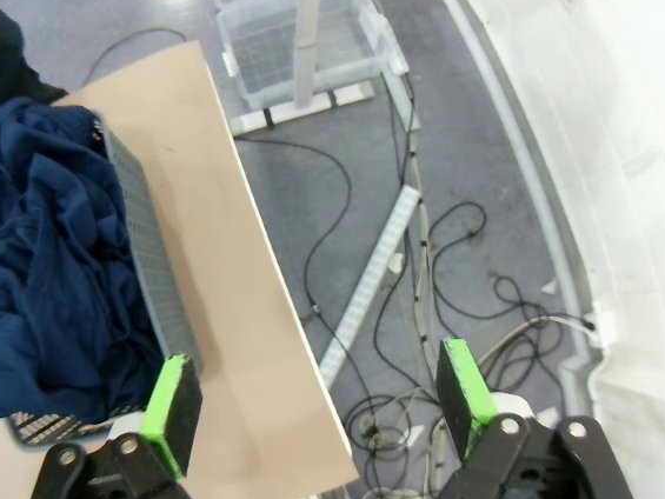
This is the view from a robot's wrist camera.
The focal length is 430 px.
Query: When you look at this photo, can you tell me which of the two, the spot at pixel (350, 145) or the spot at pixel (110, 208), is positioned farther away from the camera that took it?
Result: spot at pixel (350, 145)
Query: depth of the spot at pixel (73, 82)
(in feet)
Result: 4.4
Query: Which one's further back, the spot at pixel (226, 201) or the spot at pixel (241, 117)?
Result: spot at pixel (241, 117)
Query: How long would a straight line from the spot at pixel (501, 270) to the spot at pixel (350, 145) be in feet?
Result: 2.2
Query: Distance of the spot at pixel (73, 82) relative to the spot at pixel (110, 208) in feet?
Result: 4.7
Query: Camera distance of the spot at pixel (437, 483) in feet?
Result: 4.3
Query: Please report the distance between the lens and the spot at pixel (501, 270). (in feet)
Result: 4.6
